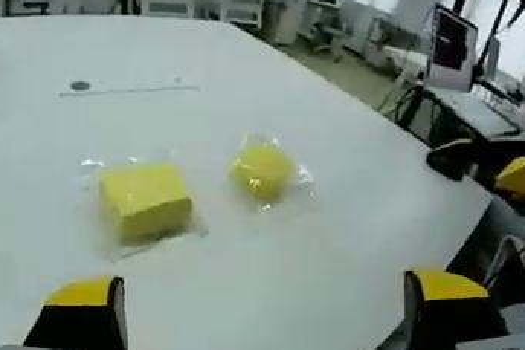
[request] gripper aperture needed for the rounder block located at (263,171) (mm)? Format: JSON
[reply] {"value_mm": 75}
[request] Out of the rounder block located at (263,171) and the squarer block located at (147,197), which one is the farther away? Format: JSON
[reply] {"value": "rounder block"}
